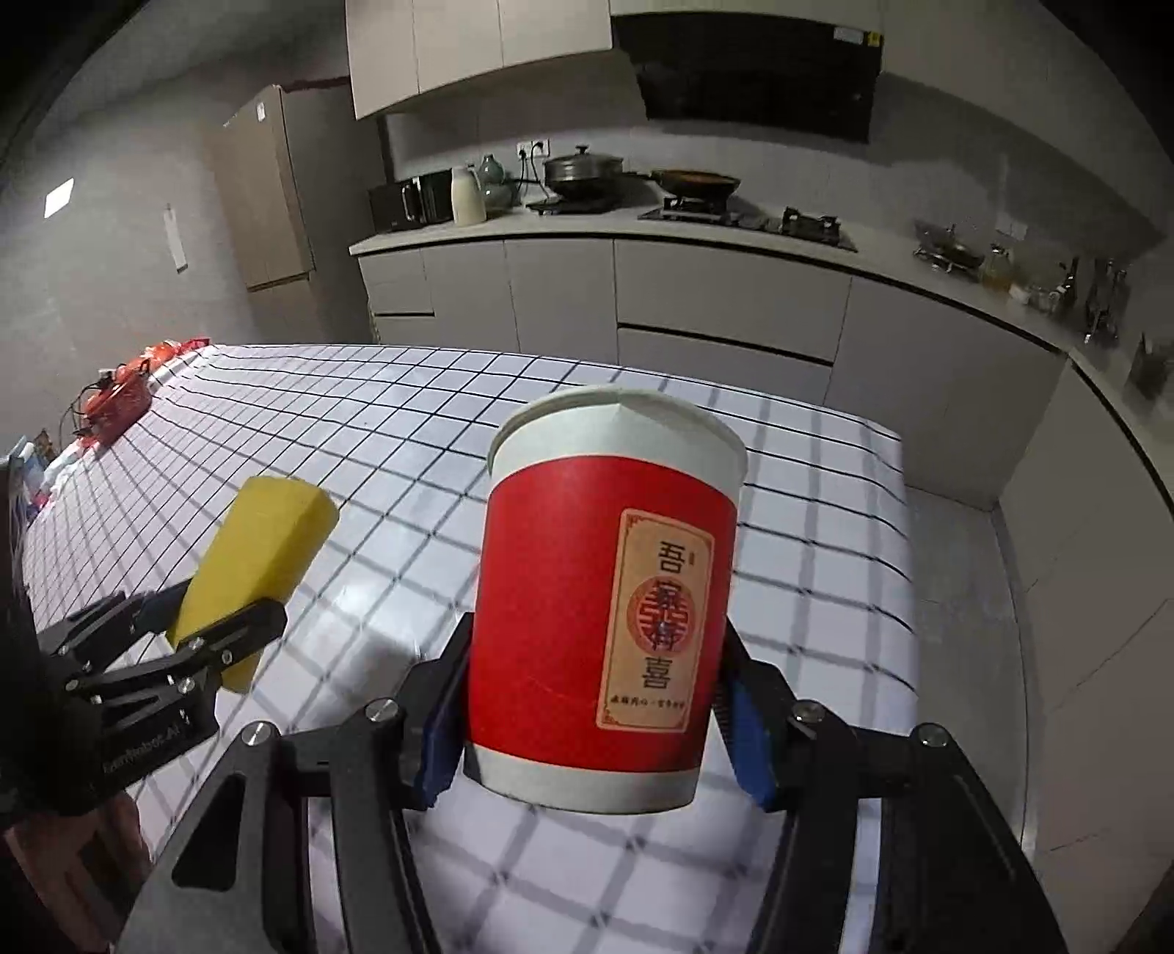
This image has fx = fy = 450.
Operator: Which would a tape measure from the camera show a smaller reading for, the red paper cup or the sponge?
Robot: the red paper cup
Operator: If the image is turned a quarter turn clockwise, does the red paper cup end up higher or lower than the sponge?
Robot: lower
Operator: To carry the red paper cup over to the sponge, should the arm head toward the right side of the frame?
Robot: no
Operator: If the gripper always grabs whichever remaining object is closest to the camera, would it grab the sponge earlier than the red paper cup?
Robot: no
